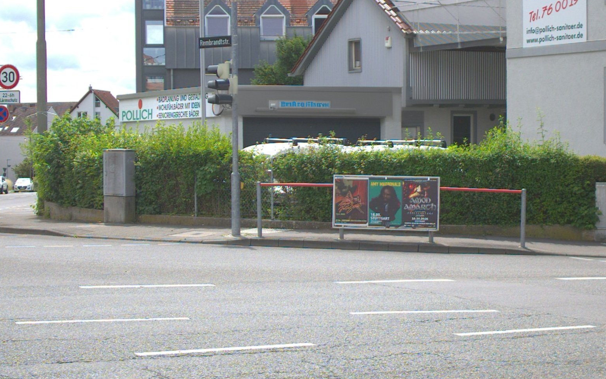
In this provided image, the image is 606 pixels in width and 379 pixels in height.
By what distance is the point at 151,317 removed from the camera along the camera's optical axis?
39.1 ft

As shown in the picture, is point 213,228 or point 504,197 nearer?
point 504,197

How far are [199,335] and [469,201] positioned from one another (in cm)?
1443

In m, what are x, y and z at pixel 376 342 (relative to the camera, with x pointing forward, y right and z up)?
(10.51, 0.58, -1.19)

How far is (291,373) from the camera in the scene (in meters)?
9.20

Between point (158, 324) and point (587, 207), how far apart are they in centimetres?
1463

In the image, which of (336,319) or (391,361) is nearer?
(391,361)

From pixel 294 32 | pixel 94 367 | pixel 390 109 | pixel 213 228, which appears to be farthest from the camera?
pixel 294 32

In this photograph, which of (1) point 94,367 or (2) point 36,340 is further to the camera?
(2) point 36,340

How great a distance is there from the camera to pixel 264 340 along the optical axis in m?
10.5

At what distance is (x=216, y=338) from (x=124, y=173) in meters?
18.3

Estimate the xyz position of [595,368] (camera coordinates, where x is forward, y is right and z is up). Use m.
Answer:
(9.88, 2.15, -1.31)

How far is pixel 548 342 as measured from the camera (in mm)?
10783

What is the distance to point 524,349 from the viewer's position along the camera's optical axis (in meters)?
10.5

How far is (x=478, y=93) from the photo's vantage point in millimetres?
38235

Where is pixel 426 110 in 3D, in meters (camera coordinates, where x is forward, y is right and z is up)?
(38.47, 3.52, 2.25)

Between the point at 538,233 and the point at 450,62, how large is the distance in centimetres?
1391

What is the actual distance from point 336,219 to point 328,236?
173 centimetres

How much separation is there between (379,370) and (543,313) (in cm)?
378

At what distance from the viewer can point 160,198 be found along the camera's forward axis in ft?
92.9

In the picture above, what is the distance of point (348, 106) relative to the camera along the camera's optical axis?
119 feet

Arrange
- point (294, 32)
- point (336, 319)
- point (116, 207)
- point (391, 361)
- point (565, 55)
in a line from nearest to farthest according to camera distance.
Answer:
point (391, 361) → point (336, 319) → point (116, 207) → point (565, 55) → point (294, 32)

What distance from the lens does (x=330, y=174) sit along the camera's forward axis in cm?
2532
